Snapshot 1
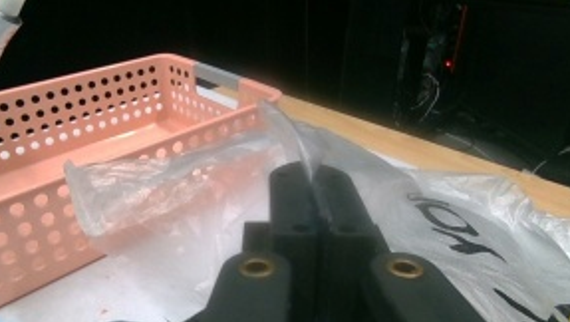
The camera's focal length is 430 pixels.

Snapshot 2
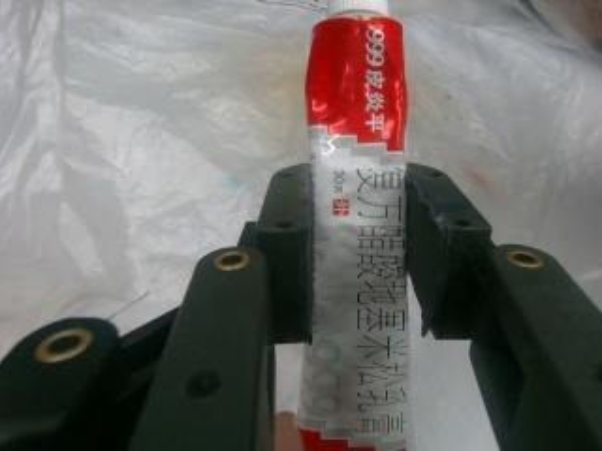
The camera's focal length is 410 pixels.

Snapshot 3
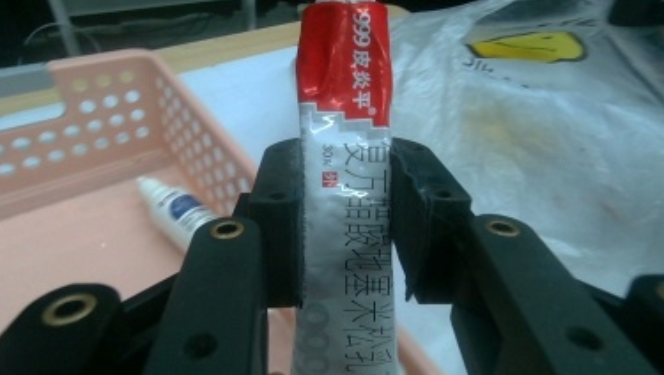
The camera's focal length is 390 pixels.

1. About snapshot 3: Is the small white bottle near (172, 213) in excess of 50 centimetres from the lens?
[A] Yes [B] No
[B] No
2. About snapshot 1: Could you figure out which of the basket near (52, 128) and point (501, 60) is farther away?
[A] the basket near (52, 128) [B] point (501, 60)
[B] point (501, 60)
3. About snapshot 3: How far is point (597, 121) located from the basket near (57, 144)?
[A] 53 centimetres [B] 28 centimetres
[A] 53 centimetres
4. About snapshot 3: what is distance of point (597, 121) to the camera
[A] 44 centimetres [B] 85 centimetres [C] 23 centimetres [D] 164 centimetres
[A] 44 centimetres
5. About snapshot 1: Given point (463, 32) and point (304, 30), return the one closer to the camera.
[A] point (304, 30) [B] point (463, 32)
[A] point (304, 30)
